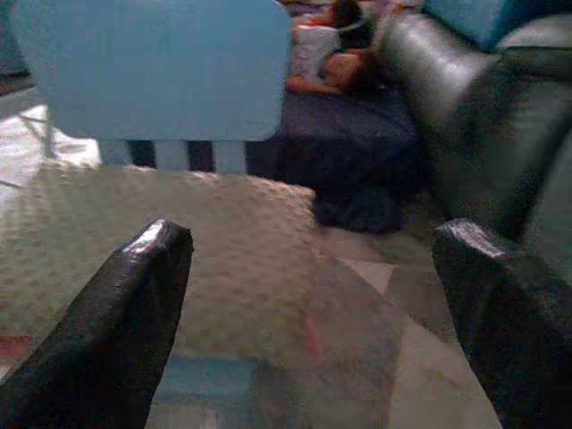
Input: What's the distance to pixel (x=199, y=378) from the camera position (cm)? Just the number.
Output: 41
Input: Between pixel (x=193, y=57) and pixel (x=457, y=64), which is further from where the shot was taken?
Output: pixel (x=457, y=64)
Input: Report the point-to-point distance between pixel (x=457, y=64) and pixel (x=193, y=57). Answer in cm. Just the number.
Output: 68
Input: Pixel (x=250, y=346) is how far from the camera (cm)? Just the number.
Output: 37
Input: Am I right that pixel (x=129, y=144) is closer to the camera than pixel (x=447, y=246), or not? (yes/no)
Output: No.
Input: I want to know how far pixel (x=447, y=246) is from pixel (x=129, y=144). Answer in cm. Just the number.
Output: 54
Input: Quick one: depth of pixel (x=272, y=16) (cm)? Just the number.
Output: 45
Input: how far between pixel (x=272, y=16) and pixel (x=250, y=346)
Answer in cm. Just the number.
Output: 39
